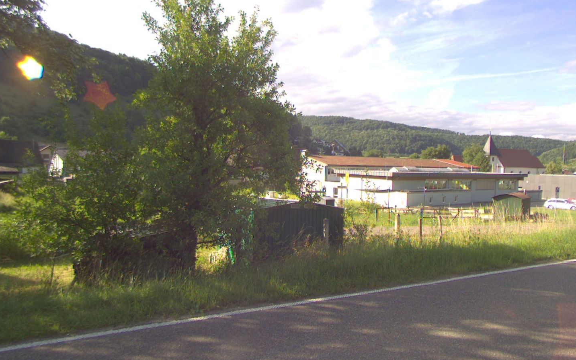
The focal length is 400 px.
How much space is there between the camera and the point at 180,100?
6785 millimetres

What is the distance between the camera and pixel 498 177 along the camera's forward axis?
71.3 m

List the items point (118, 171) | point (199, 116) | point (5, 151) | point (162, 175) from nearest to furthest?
point (118, 171)
point (162, 175)
point (199, 116)
point (5, 151)

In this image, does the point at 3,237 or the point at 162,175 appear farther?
the point at 3,237

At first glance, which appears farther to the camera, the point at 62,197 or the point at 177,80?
the point at 62,197

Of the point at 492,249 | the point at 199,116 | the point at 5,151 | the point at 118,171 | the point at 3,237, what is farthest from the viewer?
the point at 5,151

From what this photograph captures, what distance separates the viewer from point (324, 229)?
888 cm

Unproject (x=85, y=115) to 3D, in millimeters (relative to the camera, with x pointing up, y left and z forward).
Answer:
(1026, 3334, 6477)

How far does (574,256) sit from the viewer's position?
866 cm

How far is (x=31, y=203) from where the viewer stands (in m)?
6.61

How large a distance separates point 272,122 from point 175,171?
2.07 metres

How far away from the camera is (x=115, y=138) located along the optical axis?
6509 mm

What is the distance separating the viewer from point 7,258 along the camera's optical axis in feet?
40.0

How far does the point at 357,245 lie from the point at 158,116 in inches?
183

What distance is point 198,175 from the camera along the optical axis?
6.14 m

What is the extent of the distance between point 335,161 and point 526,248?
216 feet

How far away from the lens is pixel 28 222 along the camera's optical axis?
6306 mm

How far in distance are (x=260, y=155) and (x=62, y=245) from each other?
3.57 m

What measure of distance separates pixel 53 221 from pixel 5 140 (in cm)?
8778

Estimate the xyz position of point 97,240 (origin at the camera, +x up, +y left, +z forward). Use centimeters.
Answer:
(-96, 314, 645)

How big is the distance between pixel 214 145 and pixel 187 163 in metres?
2.04

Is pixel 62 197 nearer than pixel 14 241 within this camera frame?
Yes

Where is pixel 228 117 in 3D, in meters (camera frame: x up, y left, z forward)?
(1.08, 1.09, 7.15)
